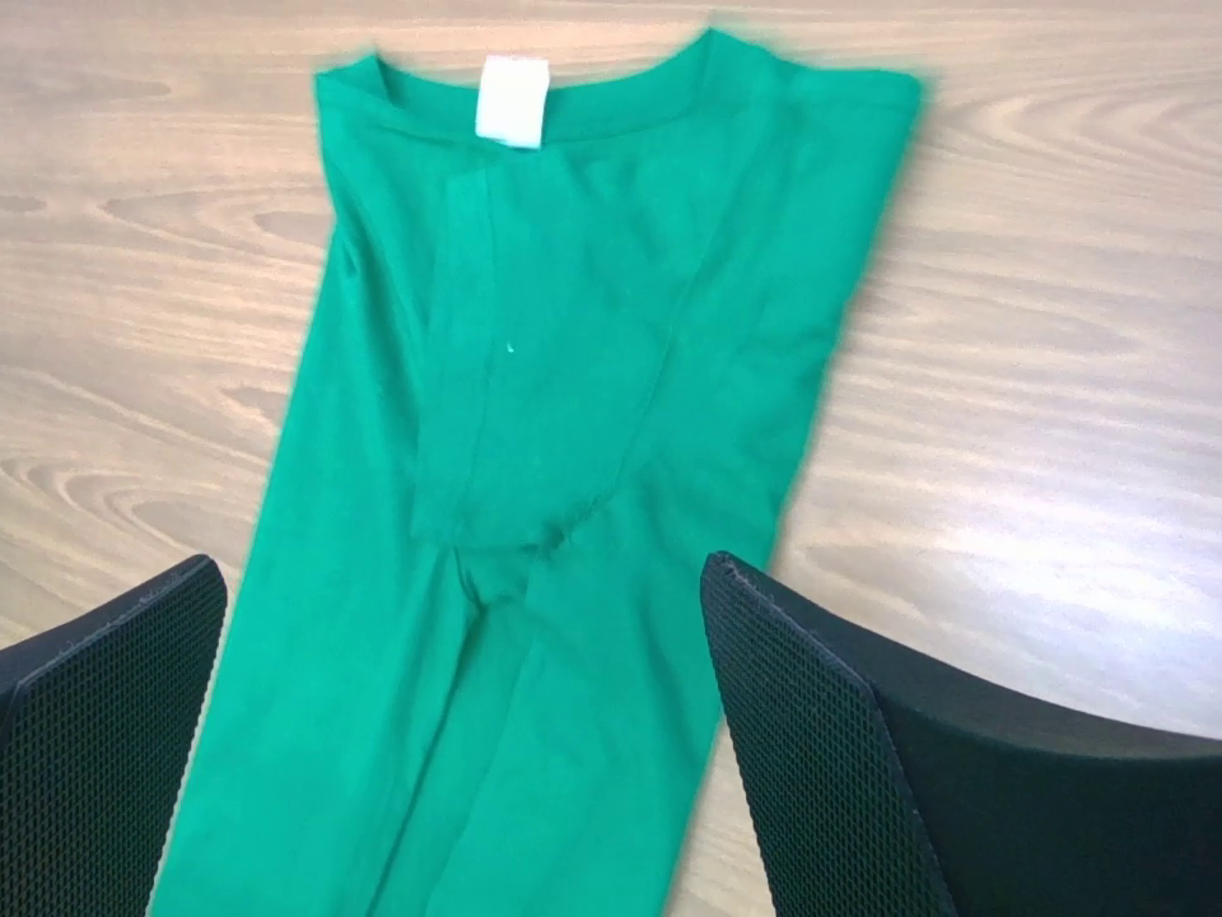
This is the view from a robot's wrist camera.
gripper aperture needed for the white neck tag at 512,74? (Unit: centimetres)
About 3.2 cm
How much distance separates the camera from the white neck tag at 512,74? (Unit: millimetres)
About 384 mm
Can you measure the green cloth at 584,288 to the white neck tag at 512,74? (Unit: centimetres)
About 11.2 cm
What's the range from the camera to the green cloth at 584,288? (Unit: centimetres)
About 36.0 cm
